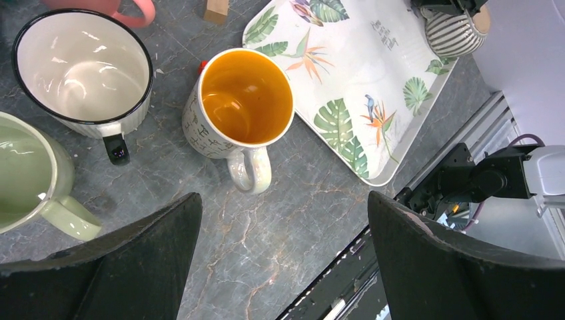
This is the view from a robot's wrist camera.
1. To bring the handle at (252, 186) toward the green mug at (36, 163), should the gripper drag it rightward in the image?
no
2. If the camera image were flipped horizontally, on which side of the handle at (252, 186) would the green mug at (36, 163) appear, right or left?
right
